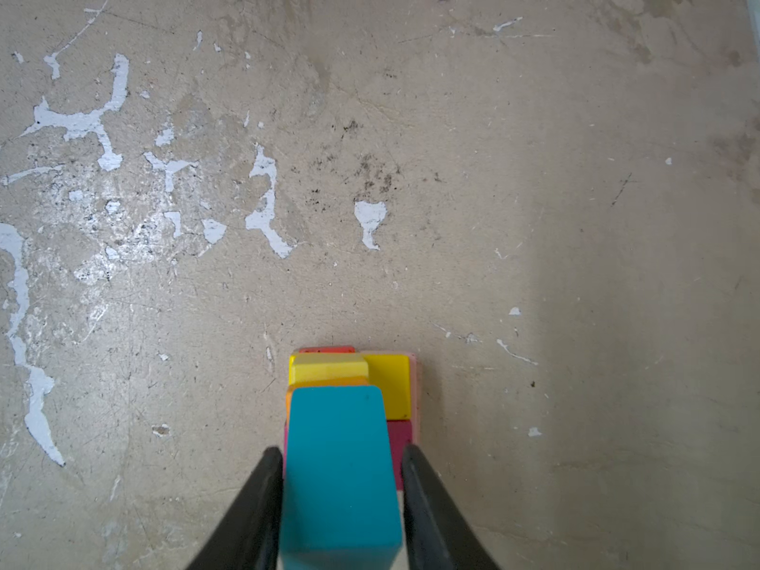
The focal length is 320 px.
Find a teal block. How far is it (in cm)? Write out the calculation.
Pixel: (339, 511)
Endpoints: (285, 477), (394, 477)
Size in the image = 394 − 285 = 109 px
Actual size ≈ 2.8 cm
Depth = focal length × actual size ÷ size in the image = 320 × 2.8 ÷ 109 = 8.2 cm
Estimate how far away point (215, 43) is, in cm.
21.0
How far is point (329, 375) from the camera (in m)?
0.121
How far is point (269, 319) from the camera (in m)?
0.194
